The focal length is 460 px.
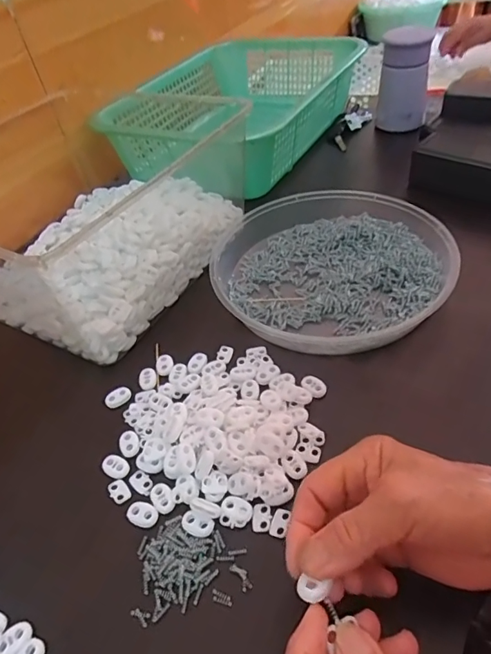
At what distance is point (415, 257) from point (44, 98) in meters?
0.514

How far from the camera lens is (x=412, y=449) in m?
0.244

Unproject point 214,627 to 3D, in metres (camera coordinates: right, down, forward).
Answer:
(-0.018, 0.178, 0.270)

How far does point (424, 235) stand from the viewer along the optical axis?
47.5 centimetres

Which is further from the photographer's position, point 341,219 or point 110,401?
point 341,219

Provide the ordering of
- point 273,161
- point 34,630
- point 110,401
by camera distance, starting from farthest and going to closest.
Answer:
point 273,161
point 110,401
point 34,630

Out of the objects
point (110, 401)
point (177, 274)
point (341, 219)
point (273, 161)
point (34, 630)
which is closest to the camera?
point (34, 630)

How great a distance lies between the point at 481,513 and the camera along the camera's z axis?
20.6 centimetres

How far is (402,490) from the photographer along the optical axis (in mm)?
219

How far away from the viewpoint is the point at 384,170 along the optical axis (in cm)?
73.7

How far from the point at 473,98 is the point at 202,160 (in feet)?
1.196

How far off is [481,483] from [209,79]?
33.10 inches

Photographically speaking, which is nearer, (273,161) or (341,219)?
(341,219)

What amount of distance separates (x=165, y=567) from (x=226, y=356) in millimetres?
185

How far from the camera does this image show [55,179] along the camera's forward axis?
0.662 metres

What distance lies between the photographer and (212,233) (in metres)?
0.508

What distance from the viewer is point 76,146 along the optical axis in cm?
65.7

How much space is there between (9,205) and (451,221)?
0.587 meters

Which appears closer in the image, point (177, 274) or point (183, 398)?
point (183, 398)

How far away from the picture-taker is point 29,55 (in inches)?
22.45

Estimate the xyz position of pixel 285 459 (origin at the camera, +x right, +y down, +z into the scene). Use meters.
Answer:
(0.029, 0.097, 0.332)

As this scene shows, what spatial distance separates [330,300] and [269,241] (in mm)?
128

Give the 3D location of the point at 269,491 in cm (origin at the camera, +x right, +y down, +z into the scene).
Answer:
(1.7, 11.4, 31.6)
